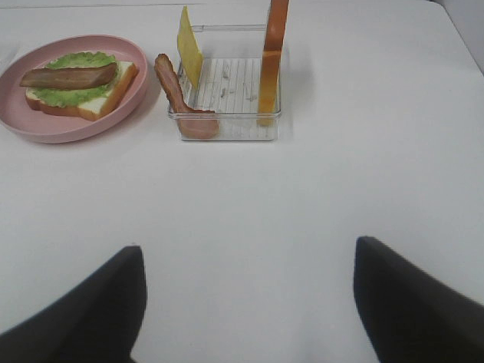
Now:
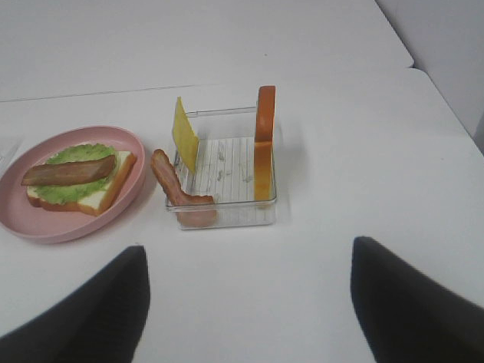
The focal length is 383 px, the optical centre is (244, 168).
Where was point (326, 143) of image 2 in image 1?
[334, 69]
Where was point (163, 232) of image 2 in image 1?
[164, 141]
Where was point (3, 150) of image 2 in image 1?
[1, 54]
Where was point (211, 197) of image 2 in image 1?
[213, 112]
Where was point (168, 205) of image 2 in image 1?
[170, 111]
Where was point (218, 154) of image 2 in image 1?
[223, 73]
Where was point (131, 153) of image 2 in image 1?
[133, 65]
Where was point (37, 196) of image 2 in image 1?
[36, 98]
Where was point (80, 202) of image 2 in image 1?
[80, 106]
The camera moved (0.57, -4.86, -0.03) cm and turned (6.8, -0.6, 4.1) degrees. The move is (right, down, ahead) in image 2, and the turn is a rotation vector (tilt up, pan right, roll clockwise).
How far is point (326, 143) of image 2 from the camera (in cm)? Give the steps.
Same point in image 1: (334, 69)
Lens distortion: small
Corrected for the turn = (334, 69) rotated by (-6.8, 0.6, -4.1) degrees = (330, 110)
Shift in y = 110 − 143 = -33 px
Pixels from centre = 110 − 168 = -58 px
Depth = (focal length × move down − pixels from centre × move ahead) / shift = (383 × (-4.86) − (-58) × (-0.03)) / (-33) = (-1861.38 − 1.74) / (-33) = -1863.12 / (-33) = 56.5 cm
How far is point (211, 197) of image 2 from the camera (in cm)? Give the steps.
Same point in image 1: (213, 112)
Lens distortion: small
Corrected for the turn = (213, 112) rotated by (-6.8, 0.6, -4.1) degrees = (215, 160)
Shift in y = 160 − 197 = -37 px
Pixels from centre = 160 − 168 = -8 px
Depth = (focal length × move down − pixels from centre × move ahead) / shift = (383 × (-4.86) − (-8) × (-0.03)) / (-37) = (-1861.38 − 0.24) / (-37) = -1861.62 / (-37) = 50.3 cm
